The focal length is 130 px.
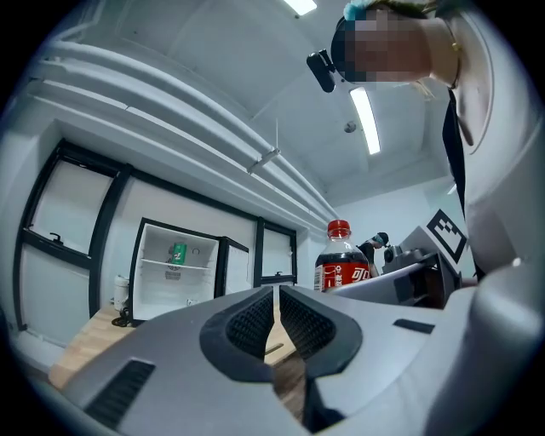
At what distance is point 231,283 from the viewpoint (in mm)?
657

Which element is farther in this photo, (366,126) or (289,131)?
(289,131)

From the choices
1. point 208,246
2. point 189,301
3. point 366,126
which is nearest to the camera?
point 189,301

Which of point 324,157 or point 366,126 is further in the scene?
point 324,157

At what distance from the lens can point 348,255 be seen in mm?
120

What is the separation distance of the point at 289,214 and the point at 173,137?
175.6 cm

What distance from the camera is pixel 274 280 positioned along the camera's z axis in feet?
5.850

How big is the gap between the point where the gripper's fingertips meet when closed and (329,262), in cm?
5.3

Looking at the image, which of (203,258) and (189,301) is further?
(203,258)

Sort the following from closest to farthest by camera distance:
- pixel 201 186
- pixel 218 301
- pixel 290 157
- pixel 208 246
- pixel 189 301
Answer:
pixel 218 301 → pixel 189 301 → pixel 208 246 → pixel 201 186 → pixel 290 157

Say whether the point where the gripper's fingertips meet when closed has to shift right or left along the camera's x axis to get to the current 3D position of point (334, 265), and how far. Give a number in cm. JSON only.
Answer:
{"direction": "right", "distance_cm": 5.4}

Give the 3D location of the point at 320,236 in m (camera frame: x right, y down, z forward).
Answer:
(1.060, 0.393, 2.822)

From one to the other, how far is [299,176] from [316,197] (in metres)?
0.504

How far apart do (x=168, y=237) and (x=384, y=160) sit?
4.005m

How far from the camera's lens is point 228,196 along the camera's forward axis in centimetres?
134.8

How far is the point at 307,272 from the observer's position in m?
2.073

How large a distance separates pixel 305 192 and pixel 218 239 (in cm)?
146.6

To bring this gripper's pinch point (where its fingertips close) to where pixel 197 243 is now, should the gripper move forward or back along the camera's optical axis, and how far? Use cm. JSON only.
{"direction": "forward", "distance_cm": 58.0}

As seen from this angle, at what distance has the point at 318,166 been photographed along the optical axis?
8.968ft

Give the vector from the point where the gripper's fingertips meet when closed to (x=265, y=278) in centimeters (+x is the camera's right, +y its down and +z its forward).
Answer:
(-12.9, 76.0, 153.9)

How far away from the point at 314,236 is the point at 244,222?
1.516 metres

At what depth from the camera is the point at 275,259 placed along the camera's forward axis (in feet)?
6.553

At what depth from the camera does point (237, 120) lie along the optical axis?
788mm

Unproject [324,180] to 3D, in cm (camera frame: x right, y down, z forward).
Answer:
(130.4, -102.5, 316.0)

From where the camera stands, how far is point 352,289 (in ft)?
0.275

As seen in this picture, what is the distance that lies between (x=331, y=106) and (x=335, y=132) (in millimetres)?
518

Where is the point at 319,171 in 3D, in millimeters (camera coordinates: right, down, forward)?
(1095, -1147, 2887)
